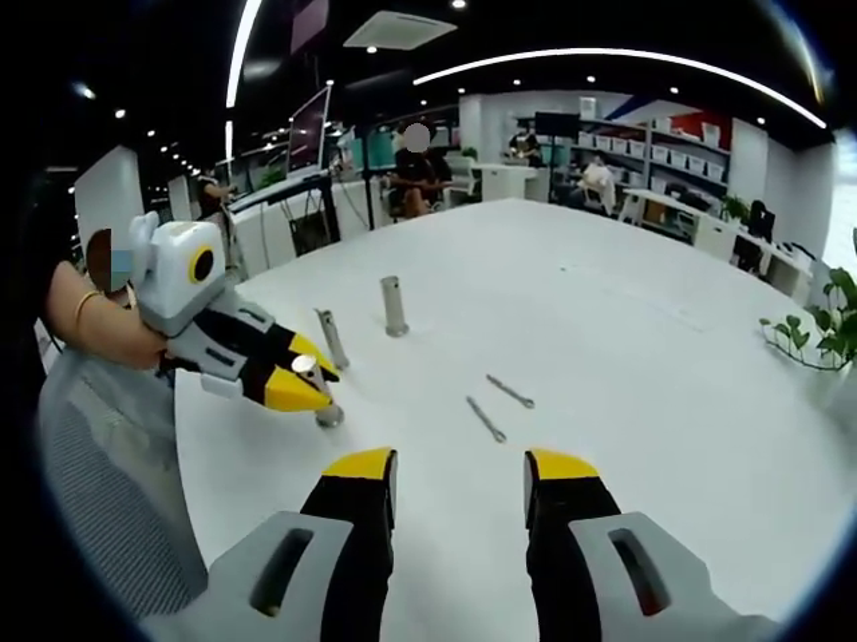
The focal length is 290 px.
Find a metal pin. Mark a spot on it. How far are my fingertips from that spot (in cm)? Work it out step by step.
Where the fingertips would meet: pixel (454, 456), depth ≈ 12.5 cm
Metal pin: pixel (397, 328), depth ≈ 30.8 cm
Forward = object depth - fingertip depth = 30.8 - 12.5 = 18.3 cm
Right of the fingertips ≈ -5.8 cm
Down from the fingertips ≈ -6.0 cm
Total distance = sqrt(forward^2 + right^2 + down^2) = sqrt(18.3^2 + (-5.8)^2 + (-6.0)^2) = 20.1 cm
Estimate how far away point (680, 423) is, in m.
0.182
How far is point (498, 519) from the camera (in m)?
0.147
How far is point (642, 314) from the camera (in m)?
0.328
